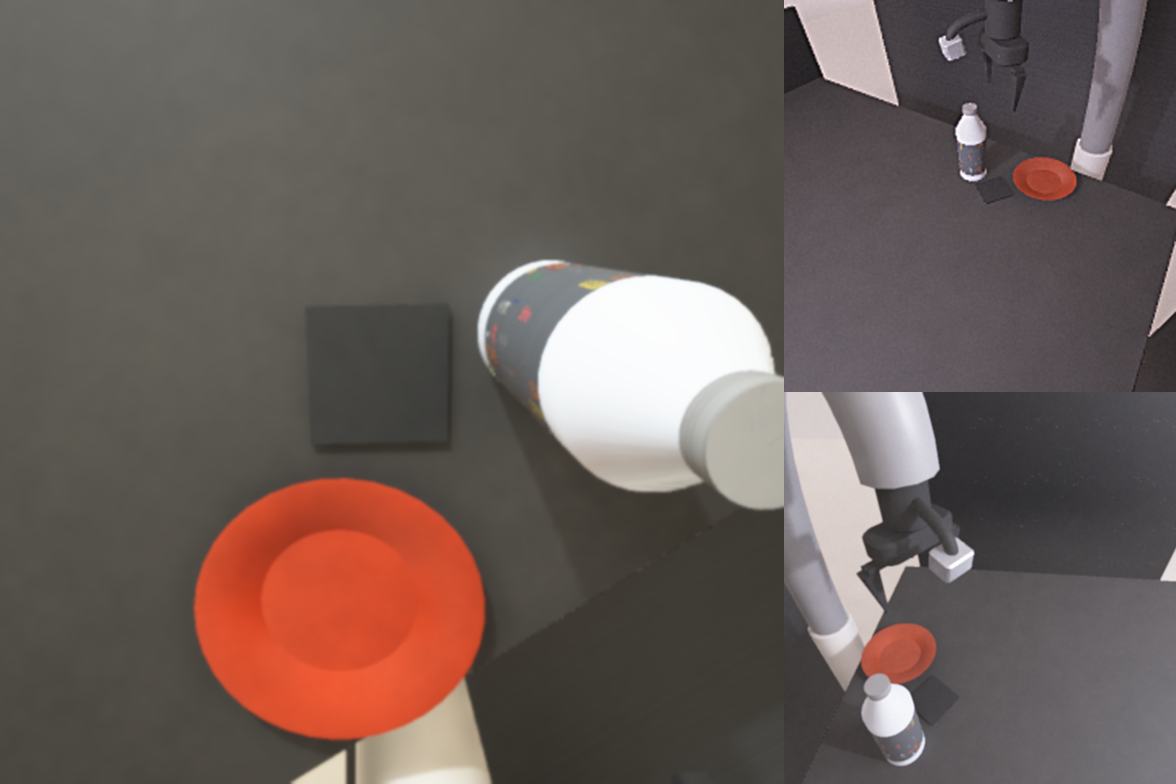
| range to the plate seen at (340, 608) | 358mm |
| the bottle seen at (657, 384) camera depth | 183mm |
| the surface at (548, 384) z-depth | 218mm |
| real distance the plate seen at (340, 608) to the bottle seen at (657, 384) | 230mm |
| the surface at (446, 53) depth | 302mm |
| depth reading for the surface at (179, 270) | 316mm |
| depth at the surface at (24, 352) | 320mm |
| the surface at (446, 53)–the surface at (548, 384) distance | 171mm |
